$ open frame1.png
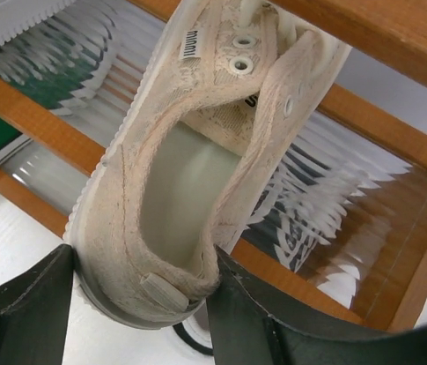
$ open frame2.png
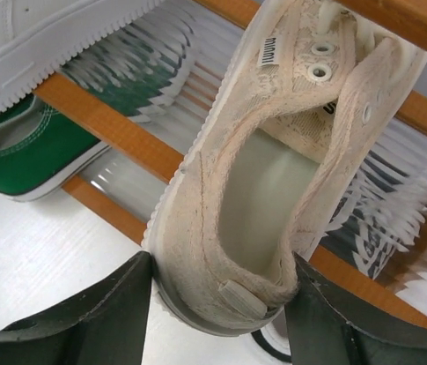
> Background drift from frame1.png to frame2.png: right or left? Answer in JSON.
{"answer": "right"}
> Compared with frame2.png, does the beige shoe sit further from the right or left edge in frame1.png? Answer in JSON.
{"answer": "right"}
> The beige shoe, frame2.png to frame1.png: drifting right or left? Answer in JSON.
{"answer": "left"}
